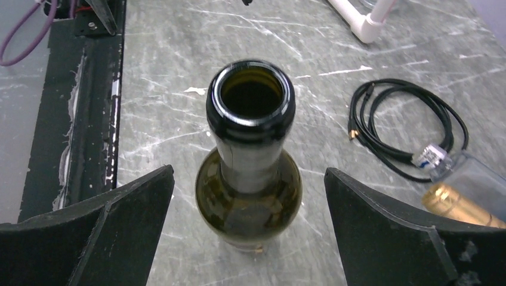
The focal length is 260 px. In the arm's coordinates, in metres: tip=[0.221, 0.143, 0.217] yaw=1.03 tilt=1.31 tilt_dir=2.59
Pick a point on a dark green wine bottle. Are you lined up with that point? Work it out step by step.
Dark green wine bottle: pixel (248, 184)
Going straight down, the gripper lands at: (248, 223)
Offset right in the image ≈ 0.001 m
Offset up in the image ≈ -0.013 m (as if seen from straight overhead; perspective puts the point's pixel above the landing spot)
Image right, in the arm's axes = (cos(yaw), sin(yaw)) = (cos(1.03), sin(1.03)) = (0.515, 0.857)
Image up, in the arm's axes = (-sin(yaw), cos(yaw)) = (-0.857, 0.515)
Move = offset right × image right + offset up × image up = 0.001 × (0.515, 0.857) + (-0.013) × (-0.857, 0.515) = (0.012, -0.006) m
New position = tip + move = (0.221, 0.143) + (0.012, -0.006) = (0.233, 0.137) m
Length of the move = √(0.012² + (-0.006)²) = 0.013 m
Lined up (within 0.02 m)? 0.013 < 0.02, so yes
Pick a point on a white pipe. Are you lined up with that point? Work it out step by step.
White pipe: pixel (366, 25)
Going straight down, the gripper lands at: (248, 223)
Offset right in the image ≈ 0.201 m
Offset up in the image ≈ 0.327 m
Image right, in the arm's axes = (cos(yaw), sin(yaw)) = (cos(1.03), sin(1.03)) = (0.515, 0.857)
Image up, in the arm's axes = (-sin(yaw), cos(yaw)) = (-0.857, 0.515)
Move = offset right × image right + offset up × image up = 0.201 × (0.515, 0.857) + 0.327 × (-0.857, 0.515) = (-0.177, 0.341) m
New position = tip + move = (0.221, 0.143) + (-0.177, 0.341) = (0.044, 0.484) m
Length of the move = √((-0.177)² + 0.341²) = 0.384 m
Lined up (within 0.02 m)? 0.384 ≥ 0.02, so no
